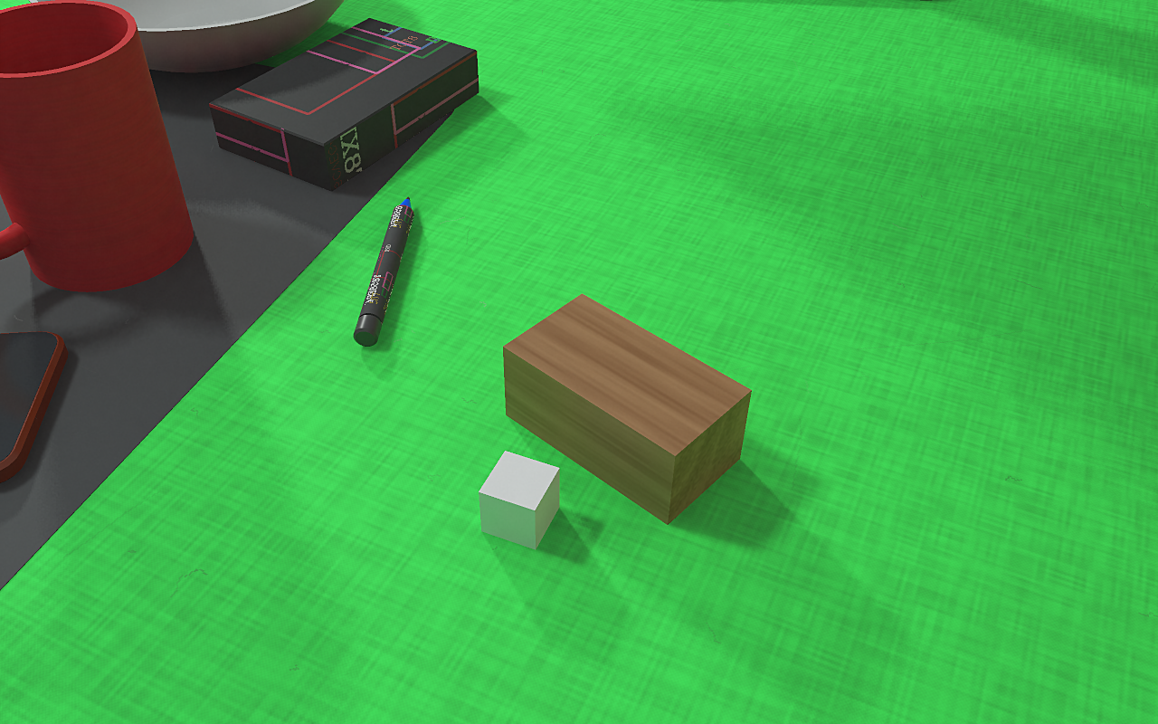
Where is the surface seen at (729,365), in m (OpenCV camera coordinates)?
(0.058, 0.001, 0.401)

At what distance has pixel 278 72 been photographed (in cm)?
52.2

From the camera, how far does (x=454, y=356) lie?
1.322ft

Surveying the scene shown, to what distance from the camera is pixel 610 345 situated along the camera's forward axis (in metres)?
0.359

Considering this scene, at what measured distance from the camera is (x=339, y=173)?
0.487m

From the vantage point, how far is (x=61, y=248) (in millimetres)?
414

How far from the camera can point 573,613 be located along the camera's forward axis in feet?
1.037

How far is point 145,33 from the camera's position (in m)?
0.511

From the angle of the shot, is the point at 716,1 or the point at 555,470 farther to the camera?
the point at 716,1

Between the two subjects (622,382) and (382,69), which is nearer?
(622,382)

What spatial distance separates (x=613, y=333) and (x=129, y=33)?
8.52 inches

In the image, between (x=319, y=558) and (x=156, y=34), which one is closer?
(x=319, y=558)

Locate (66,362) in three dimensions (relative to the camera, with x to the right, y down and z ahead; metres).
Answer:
(-0.194, 0.000, 0.396)

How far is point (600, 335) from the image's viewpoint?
1.189ft

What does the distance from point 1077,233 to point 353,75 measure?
35.2cm

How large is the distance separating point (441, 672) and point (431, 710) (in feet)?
0.040

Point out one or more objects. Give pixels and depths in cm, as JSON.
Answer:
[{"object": "pen", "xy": [384, 276], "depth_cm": 42.5}, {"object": "cube", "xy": [519, 500], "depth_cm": 32.4}]

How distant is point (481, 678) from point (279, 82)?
33.5cm
